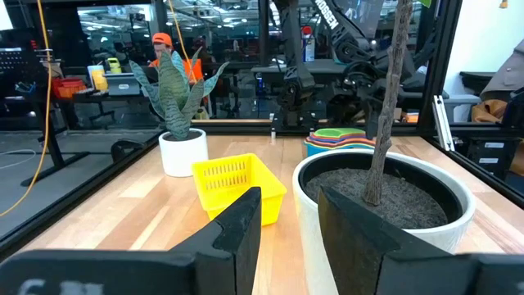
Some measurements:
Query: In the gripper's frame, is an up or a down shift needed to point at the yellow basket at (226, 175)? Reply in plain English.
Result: It's down.
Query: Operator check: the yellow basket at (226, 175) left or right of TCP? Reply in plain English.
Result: I'd say left.
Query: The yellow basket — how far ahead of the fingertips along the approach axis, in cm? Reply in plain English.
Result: That'd be 33.4 centimetres.
